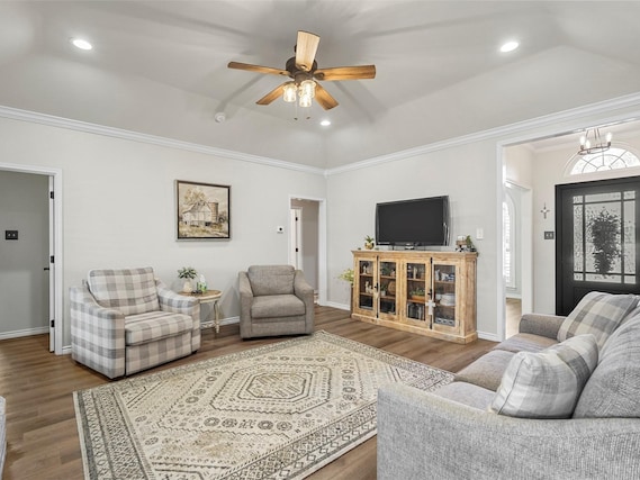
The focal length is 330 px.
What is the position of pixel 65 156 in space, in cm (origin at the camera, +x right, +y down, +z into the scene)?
(-281, -92, 351)

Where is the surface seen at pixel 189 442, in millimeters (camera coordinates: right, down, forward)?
(-799, 1235, 1982)

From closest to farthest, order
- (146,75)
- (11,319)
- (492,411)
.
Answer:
(492,411)
(146,75)
(11,319)

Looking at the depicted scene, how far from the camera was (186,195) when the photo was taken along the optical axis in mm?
4379

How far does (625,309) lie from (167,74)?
163 inches

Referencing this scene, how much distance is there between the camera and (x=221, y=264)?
476cm

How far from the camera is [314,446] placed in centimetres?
197

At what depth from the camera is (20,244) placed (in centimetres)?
413

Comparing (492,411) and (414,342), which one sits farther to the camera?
(414,342)

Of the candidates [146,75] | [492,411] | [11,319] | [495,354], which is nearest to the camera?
[492,411]

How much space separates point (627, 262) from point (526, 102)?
289cm

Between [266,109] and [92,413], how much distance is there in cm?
358

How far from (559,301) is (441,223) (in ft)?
8.35

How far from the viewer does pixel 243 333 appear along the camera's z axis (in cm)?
395

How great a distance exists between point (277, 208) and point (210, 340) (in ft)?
7.62

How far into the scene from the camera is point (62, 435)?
2.01 metres

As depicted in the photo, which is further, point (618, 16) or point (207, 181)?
point (207, 181)

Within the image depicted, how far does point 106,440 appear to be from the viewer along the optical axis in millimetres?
1969

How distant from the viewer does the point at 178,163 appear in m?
4.35

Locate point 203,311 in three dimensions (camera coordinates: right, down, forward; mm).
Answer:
(-1647, 1007, 4559)

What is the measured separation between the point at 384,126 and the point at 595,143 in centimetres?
311

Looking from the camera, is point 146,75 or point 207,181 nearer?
point 146,75

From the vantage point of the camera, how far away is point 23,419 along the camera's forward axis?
2.17 m
